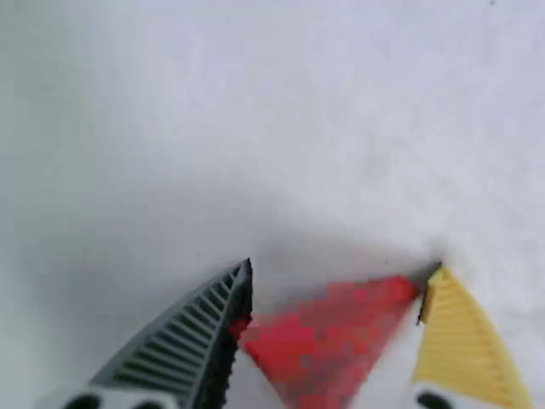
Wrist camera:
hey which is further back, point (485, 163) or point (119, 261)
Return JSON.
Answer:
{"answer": "point (119, 261)"}
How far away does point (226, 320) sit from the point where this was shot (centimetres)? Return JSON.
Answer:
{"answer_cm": 10.0}
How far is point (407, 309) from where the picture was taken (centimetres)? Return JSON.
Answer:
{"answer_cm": 11.2}
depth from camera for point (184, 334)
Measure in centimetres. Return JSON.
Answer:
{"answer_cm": 9.2}
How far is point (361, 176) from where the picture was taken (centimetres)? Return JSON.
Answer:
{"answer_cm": 10.5}
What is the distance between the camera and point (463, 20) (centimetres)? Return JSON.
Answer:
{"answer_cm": 9.0}
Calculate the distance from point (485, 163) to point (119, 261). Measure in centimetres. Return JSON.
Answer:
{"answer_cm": 11.2}
